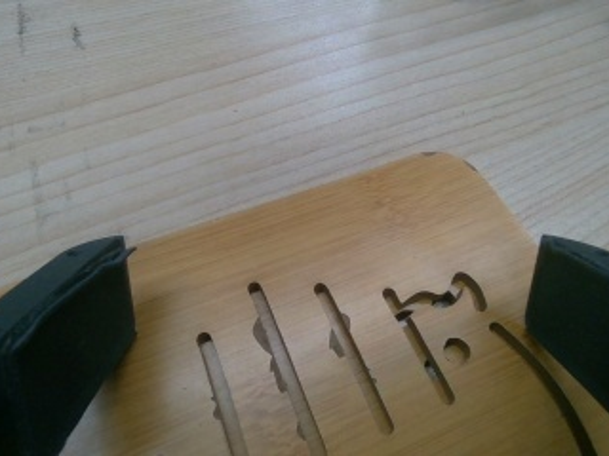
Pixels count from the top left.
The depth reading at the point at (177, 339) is 9.8 centimeters.
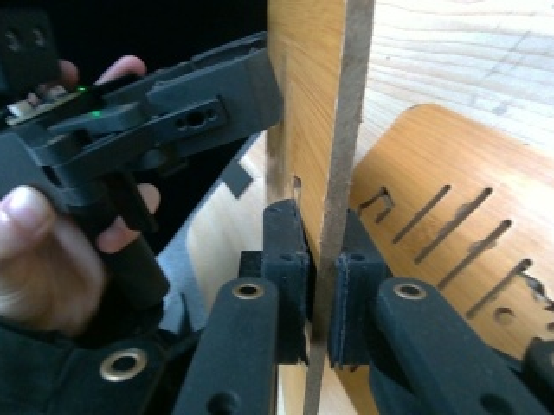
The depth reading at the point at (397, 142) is 19.2 centimeters.
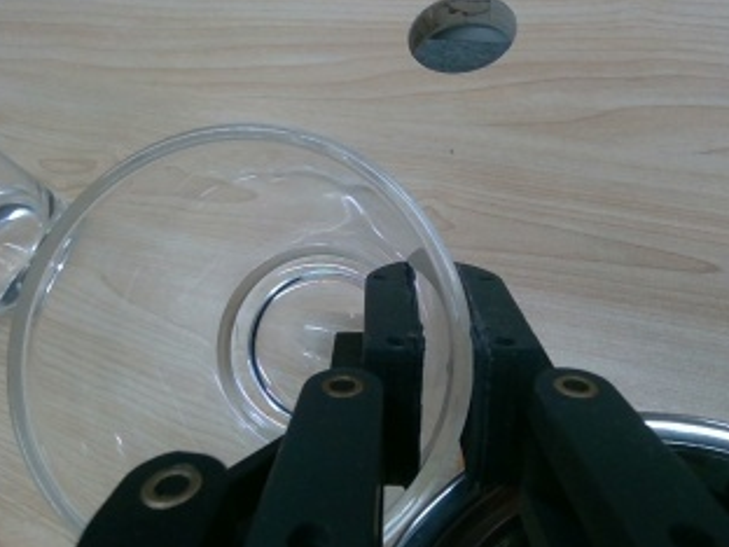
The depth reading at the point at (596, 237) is 17.9 centimeters.
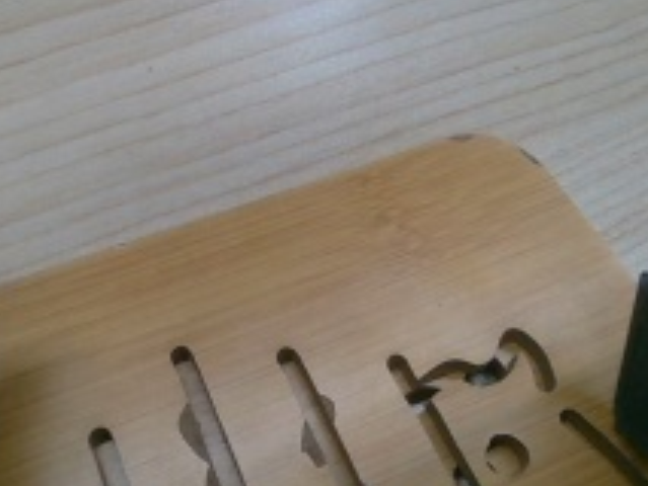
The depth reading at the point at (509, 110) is 14.8 centimeters.
